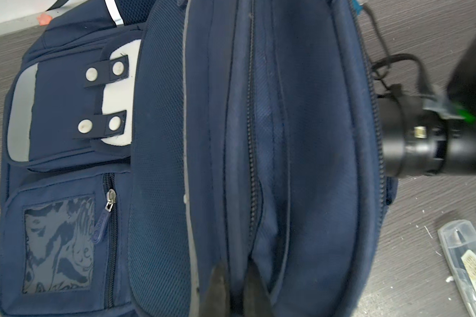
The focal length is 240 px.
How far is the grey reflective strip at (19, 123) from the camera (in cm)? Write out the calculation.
Actual span: about 11.1 cm
Opposite edges: (16, 161), (25, 69)
Span in pixels = sqrt((25 - 16)^2 + (161 - 69)^2) = 92 px
Depth = focal length * actual span / span in pixels = 240 * 11.1 / 92 = 29.0 cm
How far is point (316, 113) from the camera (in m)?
0.096
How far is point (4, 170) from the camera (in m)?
0.290
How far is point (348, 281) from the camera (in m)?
0.086
